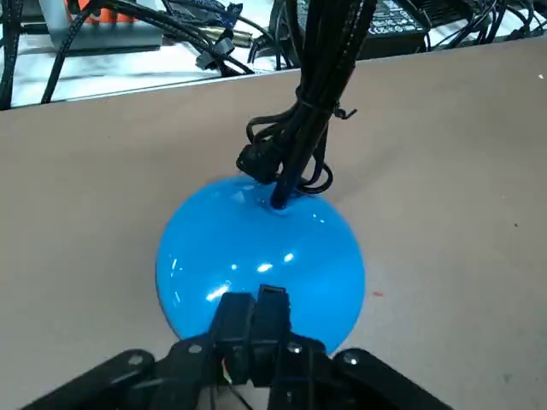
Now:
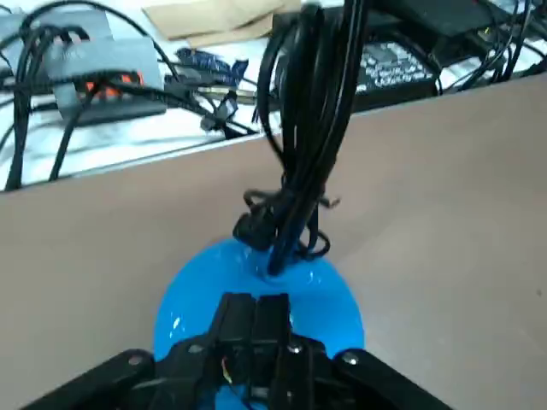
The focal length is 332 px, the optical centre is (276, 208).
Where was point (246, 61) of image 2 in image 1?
[240, 5]
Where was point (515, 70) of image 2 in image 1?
[497, 35]
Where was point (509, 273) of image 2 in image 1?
[490, 208]
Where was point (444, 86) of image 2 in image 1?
[431, 44]
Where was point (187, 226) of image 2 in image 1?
[188, 153]
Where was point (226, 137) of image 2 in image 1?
[222, 75]
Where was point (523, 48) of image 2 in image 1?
[506, 11]
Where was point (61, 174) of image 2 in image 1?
[53, 99]
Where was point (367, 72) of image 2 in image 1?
hidden
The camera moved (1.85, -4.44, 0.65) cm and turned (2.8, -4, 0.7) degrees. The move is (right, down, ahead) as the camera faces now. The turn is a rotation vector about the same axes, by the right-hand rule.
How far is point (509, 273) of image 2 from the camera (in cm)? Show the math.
Match in image 1: (490, 208)
Lens distortion: small
Without the rotation = (490, 208) rotated by (-2.8, 4, -0.7) degrees = (525, 222)
Shift in y = 222 − 273 = -51 px
Pixels from centre = 222 − 208 = 14 px
Depth = (focal length × move down − pixels from centre × move ahead) / shift = (332 × (-4.44) − 14 × 0.65) / (-51) = (-1474.08 − 9.1) / (-51) = -1483.18 / (-51) = 29.1 cm
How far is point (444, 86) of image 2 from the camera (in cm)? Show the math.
Match in image 1: (431, 44)
Lens distortion: small
Without the rotation = (431, 44) rotated by (-2.8, 4, -0.7) degrees = (454, 56)
Shift in y = 56 − 86 = -30 px
Pixels from centre = 56 − 208 = -152 px
Depth = (focal length × move down − pixels from centre × move ahead) / shift = (332 × (-4.44) − (-152) × 0.65) / (-30) = (-1474.08 − (-98.8)) / (-30) = -1375.28 / (-30) = 45.8 cm
